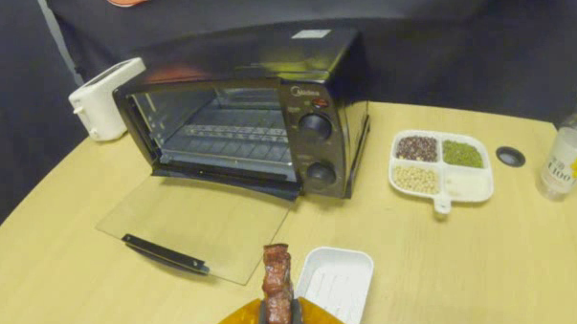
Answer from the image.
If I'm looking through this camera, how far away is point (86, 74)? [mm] 928
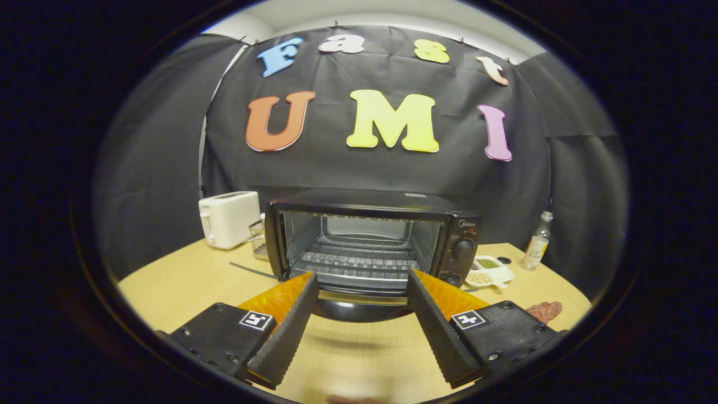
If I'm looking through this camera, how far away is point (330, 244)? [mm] 445
